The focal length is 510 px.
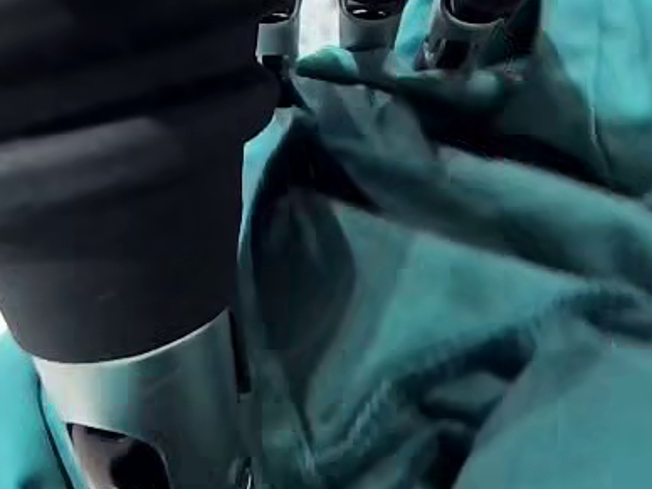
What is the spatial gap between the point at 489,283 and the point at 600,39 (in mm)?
80

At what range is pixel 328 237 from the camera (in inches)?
4.80

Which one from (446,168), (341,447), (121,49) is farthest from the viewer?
(446,168)

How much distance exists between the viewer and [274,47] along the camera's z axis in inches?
5.29

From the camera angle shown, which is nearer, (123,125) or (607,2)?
(123,125)

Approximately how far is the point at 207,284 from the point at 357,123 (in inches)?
3.38

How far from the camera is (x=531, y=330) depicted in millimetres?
109

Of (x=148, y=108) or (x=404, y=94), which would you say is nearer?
(x=148, y=108)

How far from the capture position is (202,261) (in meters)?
0.062

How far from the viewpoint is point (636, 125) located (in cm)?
13.8

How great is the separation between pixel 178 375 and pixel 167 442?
10 mm

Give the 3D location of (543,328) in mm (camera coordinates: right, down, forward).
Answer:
(44, 17, 109)

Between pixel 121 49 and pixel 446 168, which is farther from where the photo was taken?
pixel 446 168

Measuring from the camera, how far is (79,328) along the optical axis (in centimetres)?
6.0

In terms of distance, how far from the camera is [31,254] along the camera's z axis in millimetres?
54

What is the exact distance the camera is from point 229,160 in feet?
0.196

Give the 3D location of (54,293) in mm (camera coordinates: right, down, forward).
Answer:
(-32, 6, 58)

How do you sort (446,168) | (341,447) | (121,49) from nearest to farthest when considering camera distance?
(121,49)
(341,447)
(446,168)

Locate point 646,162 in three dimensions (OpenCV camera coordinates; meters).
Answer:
(0.080, -0.021, 0.137)

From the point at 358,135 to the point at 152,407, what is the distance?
0.091m

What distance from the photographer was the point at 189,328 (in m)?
0.064

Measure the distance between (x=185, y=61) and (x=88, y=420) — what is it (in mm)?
47
